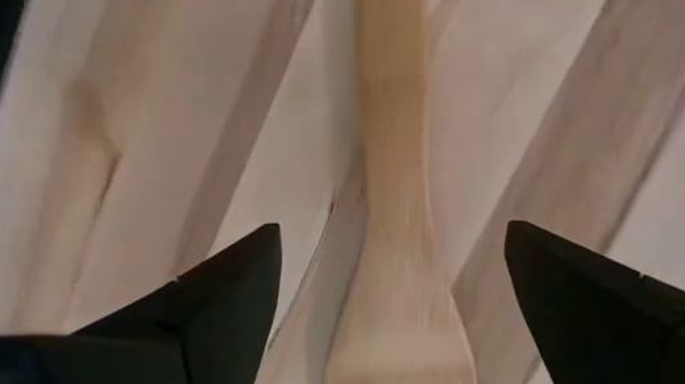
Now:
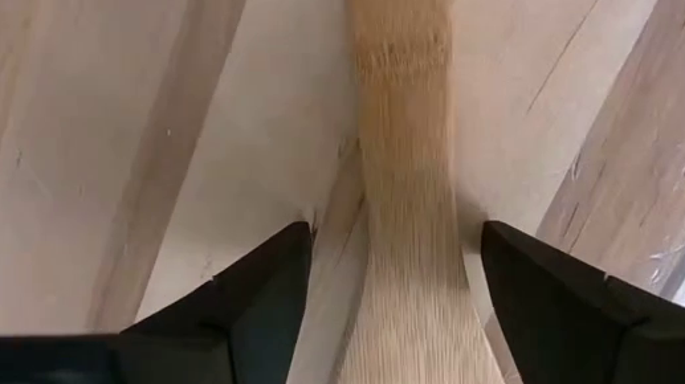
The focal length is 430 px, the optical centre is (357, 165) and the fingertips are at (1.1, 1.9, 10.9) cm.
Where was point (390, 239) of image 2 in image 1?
[381, 215]
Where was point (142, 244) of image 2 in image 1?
[216, 203]
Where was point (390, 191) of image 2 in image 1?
[383, 181]
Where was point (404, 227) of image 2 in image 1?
[392, 207]
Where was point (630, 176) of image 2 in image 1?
[562, 174]
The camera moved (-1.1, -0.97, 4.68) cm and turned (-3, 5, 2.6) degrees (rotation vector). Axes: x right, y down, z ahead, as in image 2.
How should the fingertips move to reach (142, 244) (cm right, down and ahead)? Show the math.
Match in image 1: (216, 203)
Lens distortion: small
With the camera's turn undone = (216, 203) rotated by (3, -5, -2.6) degrees = (175, 189)
Shift in y = 189 - 244 = -55 px
Pixels from centre = 189 - 165 = 24 px
Depth = (focal length · move down - pixels from centre · move ahead) / shift = (430 · (-0.97) - 24 · 4.68) / (-55) = (-417.1 - 112.32) / (-55) = -529.42 / (-55) = 9.6 cm
Right of the camera = (x - centre x) · depth / focal length = (142 - 357) · 9.6 / 430 = -4.8 cm
Down from the camera = (y - centre y) · depth / focal length = (244 - 165) · 9.6 / 430 = 1.8 cm
Offset = (right, down, depth) - fingertips = (-4.8, 1.8, 9.6) - (1.1, 1.9, 10.9) = (-5.9, -0.1, -1.3) cm
Between the fingers? no
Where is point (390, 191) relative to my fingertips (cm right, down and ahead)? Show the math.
Match in image 1: (383, 181)
Lens distortion: small
With the camera's turn undone = (383, 181) rotated by (3, -5, -2.6) degrees = (346, 158)
Shift in x = 346 - 390 = -44 px
Pixels from centre = 346 - 357 = -11 px
Depth = (focal length · move right - pixels from centre · move ahead) / shift = (430 · (-1.1) - (-11) · 4.68) / (-44) = (-473 - (-51.48)) / (-44) = -421.52 / (-44) = 9.6 cm
Right of the camera = (x - centre x) · depth / focal length = (390 - 357) · 9.6 / 430 = 0.7 cm
Down from the camera = (y - centre y) · depth / focal length = (191 - 165) · 9.6 / 430 = 0.6 cm
Offset = (right, down, depth) - fingertips = (0.7, 0.6, 9.6) - (1.1, 1.9, 10.9) = (-0.4, -1.3, -1.3) cm
Between the fingers? maybe
